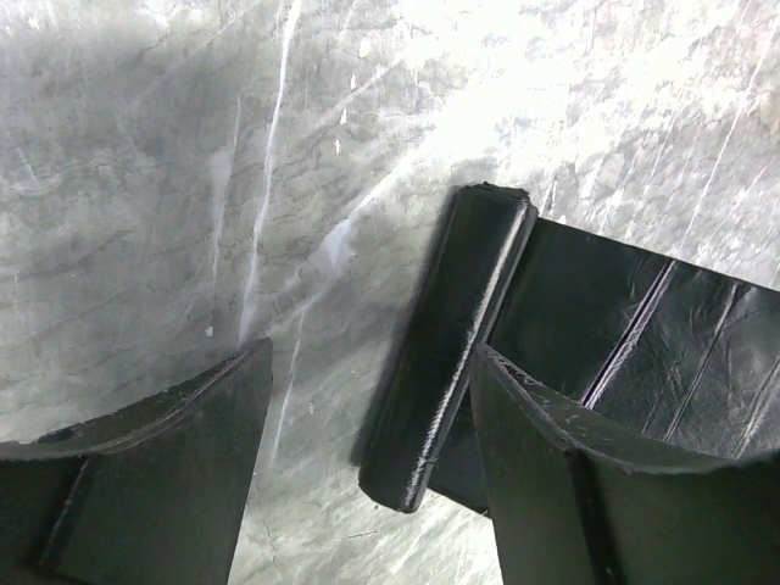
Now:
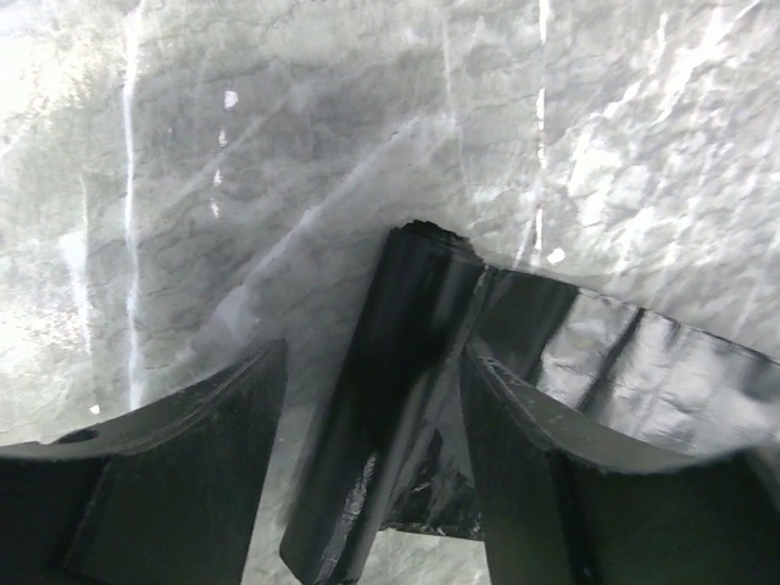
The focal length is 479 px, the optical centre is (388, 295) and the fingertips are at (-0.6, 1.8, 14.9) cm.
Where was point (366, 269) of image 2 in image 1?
[437, 217]
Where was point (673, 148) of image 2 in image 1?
[639, 142]
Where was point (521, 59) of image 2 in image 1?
[559, 53]
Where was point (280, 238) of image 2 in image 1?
[381, 179]
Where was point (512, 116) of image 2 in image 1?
[548, 99]
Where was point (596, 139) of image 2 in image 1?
[596, 128]
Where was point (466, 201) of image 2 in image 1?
[510, 166]
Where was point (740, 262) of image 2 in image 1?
[668, 241]
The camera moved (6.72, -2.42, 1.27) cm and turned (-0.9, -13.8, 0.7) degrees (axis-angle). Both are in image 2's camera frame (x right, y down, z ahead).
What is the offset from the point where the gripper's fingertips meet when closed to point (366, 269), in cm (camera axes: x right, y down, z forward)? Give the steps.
Same point in image 1: (437, 217)
Lens distortion: small
Without the rotation = (437, 217) rotated by (0.9, 13.8, -0.7) degrees = (558, 203)
Disparity in x = 558 - 366 = 192 px
Pixels from centre = 558 - 388 = 170 px
Depth = (focal length * move right - pixels from centre * move ahead) / disparity = (479 * 6.72 - 170 * 1.27) / 192 = (3218.88 - 215.9) / 192 = 3002.98 / 192 = 15.6 cm
Right of the camera = (x - centre x) * depth / focal length = (366 - 388) * 15.6 / 479 = -0.7 cm
Down from the camera = (y - centre y) * depth / focal length = (269 - 295) * 15.6 / 479 = -0.8 cm
Offset = (right, down, depth) - fingertips = (-0.7, -0.8, 15.6) - (-0.6, 1.8, 14.9) = (-0.1, -2.6, 0.7) cm
Between the fingers? no
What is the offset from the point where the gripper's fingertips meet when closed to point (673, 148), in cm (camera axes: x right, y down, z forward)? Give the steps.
Same point in image 1: (639, 142)
Lens distortion: small
Without the rotation = (639, 142) rotated by (0.9, 13.8, -0.7) degrees = (811, 100)
Disparity in x = 811 - 673 = 138 px
Pixels from centre = 811 - 388 = 423 px
Depth = (focal length * move right - pixels from centre * move ahead) / disparity = (479 * 6.72 - 423 * 1.27) / 138 = (3218.88 - 537.21) / 138 = 2681.67 / 138 = 19.4 cm
Right of the camera ~ 11.7 cm
Down from the camera ~ -6.1 cm
Offset = (right, down, depth) - fingertips = (11.7, -6.1, 19.4) - (-0.6, 1.8, 14.9) = (12.3, -7.9, 4.5) cm
Between the fingers? no
